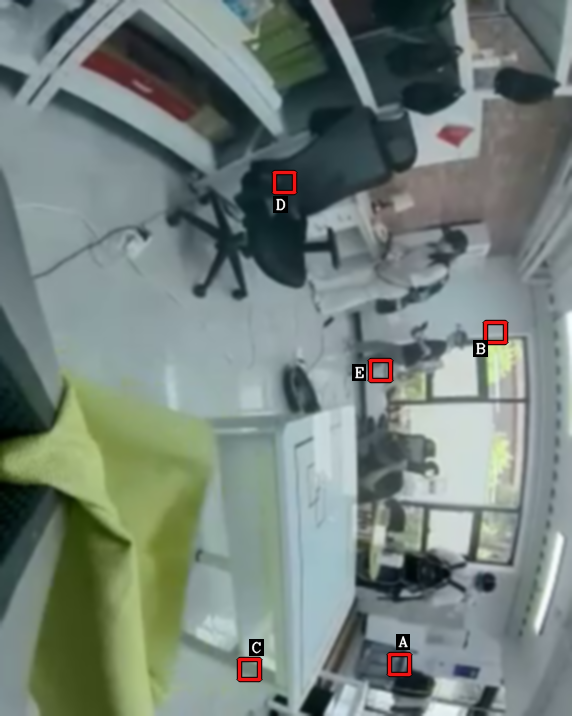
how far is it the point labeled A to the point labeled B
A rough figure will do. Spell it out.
Seven hundred ninety-two centimetres.
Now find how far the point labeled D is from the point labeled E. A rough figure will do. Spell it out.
Five hundred seventy-nine centimetres.
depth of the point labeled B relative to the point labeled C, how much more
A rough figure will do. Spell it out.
Five hundred seventy-six centimetres.
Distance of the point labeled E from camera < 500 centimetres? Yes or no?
No.
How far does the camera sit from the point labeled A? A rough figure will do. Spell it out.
Five hundred forty centimetres.
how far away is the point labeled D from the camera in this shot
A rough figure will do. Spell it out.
Two hundred ten centimetres.
